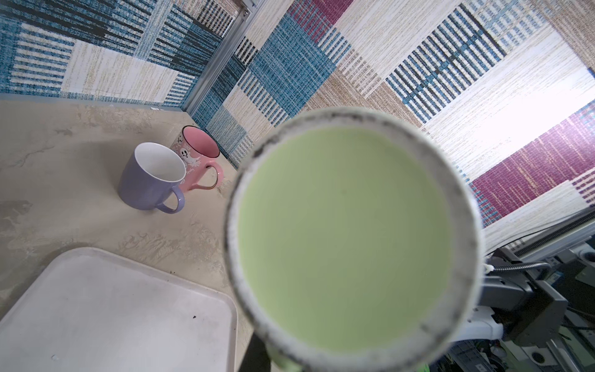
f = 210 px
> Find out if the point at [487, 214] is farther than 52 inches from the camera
no
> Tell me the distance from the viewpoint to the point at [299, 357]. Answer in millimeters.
62 millimeters
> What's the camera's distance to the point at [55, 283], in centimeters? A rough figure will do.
24 centimeters
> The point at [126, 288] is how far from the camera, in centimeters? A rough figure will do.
29 centimeters
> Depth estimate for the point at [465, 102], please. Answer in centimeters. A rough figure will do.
55 centimeters
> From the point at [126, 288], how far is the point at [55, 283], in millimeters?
73 millimeters
